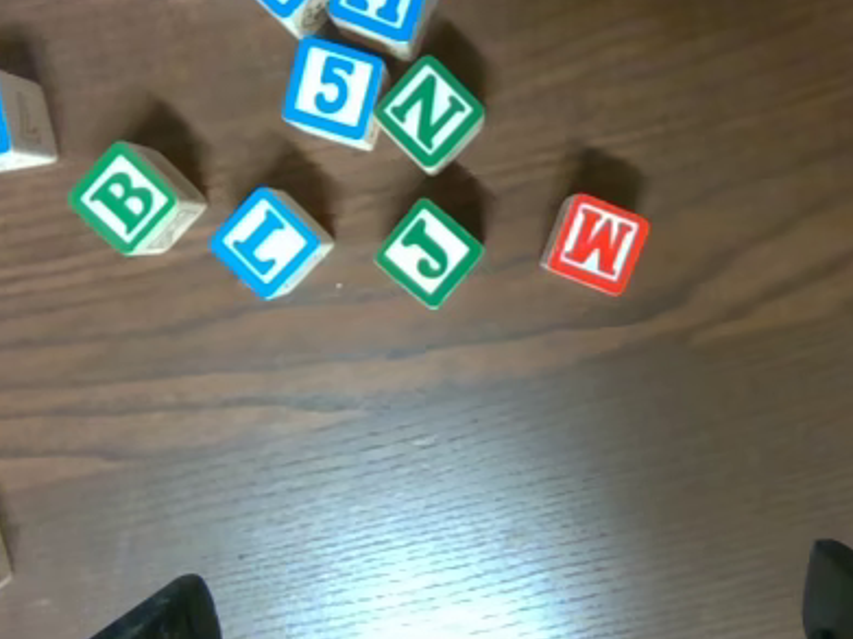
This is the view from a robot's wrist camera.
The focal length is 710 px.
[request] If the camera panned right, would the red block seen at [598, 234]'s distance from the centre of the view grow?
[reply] no
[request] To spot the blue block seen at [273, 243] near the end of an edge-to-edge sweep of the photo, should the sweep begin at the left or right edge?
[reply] right
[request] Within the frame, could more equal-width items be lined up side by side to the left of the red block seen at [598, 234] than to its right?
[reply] yes
